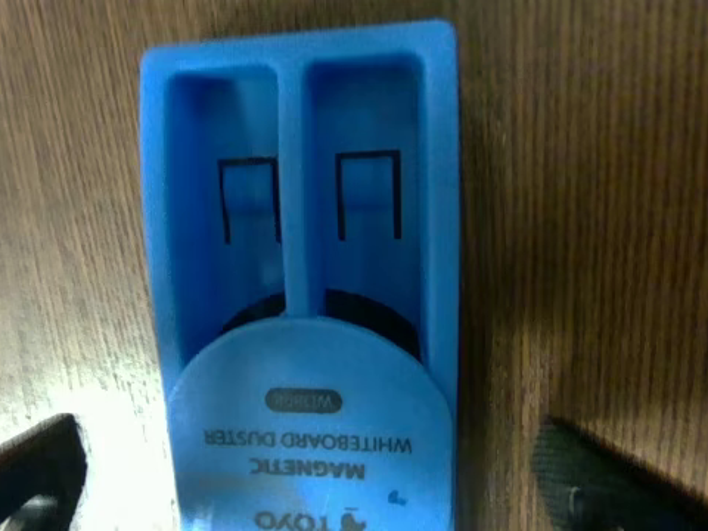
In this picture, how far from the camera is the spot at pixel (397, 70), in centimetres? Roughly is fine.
8 cm
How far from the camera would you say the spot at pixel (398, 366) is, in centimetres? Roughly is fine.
8 cm
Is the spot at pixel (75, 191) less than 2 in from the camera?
no
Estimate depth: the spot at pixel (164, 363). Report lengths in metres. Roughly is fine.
0.08 m
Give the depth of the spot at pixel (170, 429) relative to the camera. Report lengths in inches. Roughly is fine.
3 in
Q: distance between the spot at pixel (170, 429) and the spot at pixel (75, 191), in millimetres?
59 mm
